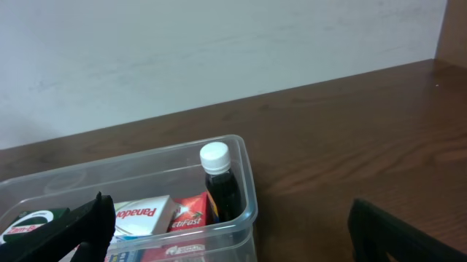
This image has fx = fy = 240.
State the distance between the gripper fingertips and the bottle cap. Measure in meters. Round it. Number only.
0.13
State the distance between the gripper fingertips and the container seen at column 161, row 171. Measure in meters. Round it. Number only.
0.21
